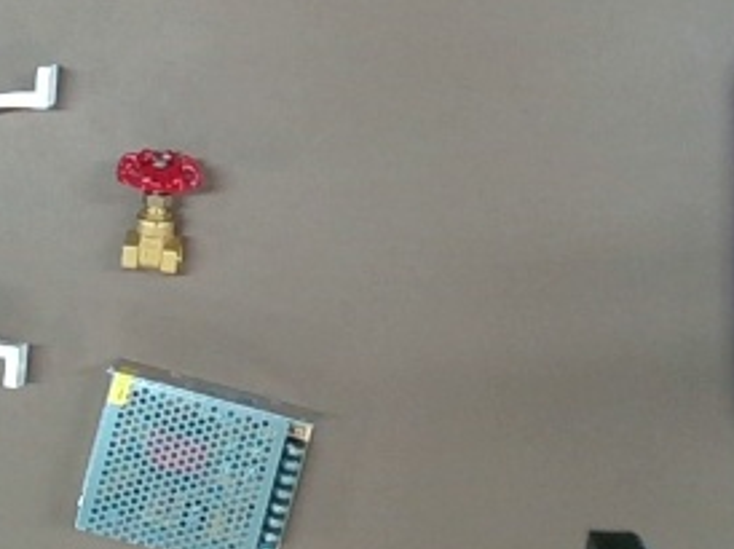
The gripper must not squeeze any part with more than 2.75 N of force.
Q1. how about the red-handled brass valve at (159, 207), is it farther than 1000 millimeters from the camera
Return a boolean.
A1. False

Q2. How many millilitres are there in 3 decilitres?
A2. There are 300 millilitres in 3 decilitres.

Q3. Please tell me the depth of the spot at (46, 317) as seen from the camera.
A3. 658 millimeters

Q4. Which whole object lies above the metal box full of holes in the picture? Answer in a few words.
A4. A brass valve with a red handwheel

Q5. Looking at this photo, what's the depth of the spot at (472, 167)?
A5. 662 millimeters

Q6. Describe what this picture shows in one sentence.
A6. A brass valve with a red handwheel and a perforated metal box with a row of terminals lie on a plain grey-brown surface, with pale bracket-like pieces at the left edge and a dark object at the bottom edge.

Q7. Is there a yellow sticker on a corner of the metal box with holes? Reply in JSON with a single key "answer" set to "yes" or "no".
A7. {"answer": "yes"}

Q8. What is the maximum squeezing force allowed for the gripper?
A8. The gripper may squeeze with at most 2.75 N.

